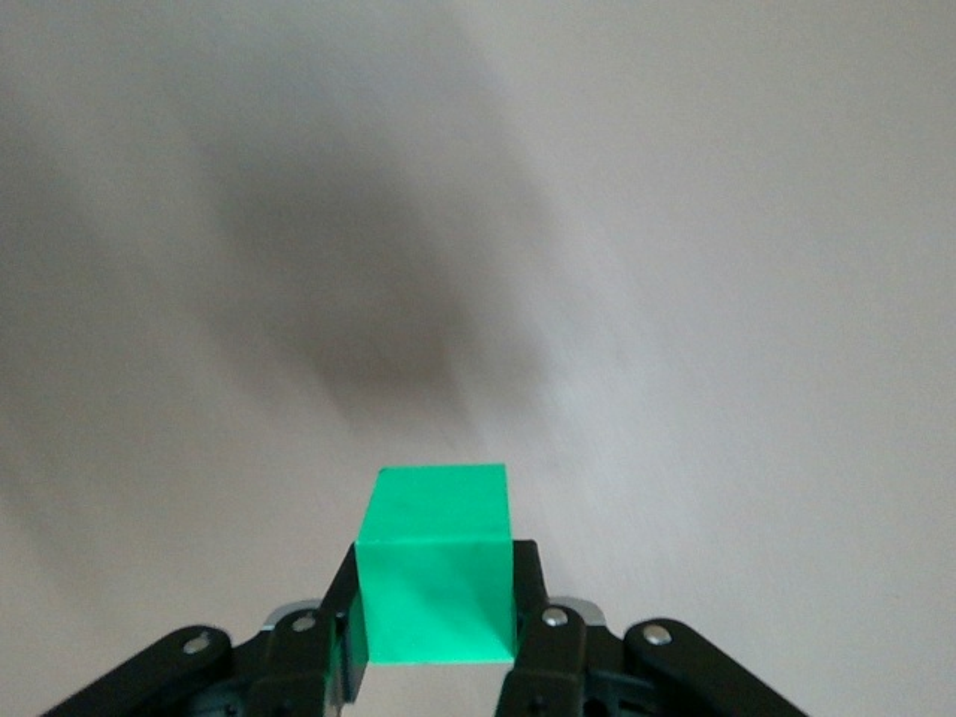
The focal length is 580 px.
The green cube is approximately 3 centimeters in width.
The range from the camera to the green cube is 13 centimeters.
